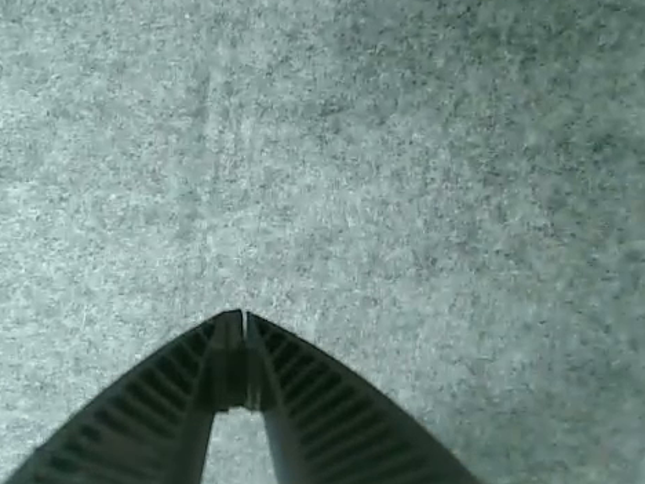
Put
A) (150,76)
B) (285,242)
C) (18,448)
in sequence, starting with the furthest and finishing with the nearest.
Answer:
1. (18,448)
2. (285,242)
3. (150,76)

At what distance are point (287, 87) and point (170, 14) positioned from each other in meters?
0.043

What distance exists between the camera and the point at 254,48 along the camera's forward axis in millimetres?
197

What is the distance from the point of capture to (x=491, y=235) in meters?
0.224

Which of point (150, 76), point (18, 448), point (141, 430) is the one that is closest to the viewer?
point (141, 430)

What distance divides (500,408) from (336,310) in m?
0.076

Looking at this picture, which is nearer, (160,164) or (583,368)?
(160,164)

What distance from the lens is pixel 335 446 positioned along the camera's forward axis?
9.2 cm

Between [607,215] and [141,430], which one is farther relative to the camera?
[607,215]

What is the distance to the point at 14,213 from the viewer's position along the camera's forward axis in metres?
0.210

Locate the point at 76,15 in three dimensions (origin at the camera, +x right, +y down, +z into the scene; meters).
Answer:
(-0.078, -0.071, 0.190)

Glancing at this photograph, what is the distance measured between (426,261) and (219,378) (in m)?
0.123

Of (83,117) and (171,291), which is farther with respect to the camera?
(171,291)

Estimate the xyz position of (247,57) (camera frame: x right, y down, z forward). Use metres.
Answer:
(-0.024, -0.060, 0.198)

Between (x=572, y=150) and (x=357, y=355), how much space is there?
10.4cm

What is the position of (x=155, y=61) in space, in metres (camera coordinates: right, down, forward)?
(-0.054, -0.058, 0.196)

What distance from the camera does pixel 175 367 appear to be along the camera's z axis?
0.112 m

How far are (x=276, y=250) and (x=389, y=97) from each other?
0.065 m

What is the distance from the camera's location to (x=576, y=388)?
9.72 inches

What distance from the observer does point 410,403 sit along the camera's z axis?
0.798 ft

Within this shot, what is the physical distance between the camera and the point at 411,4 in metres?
0.196

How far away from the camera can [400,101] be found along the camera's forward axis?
0.206 metres

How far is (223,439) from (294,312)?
0.060 meters
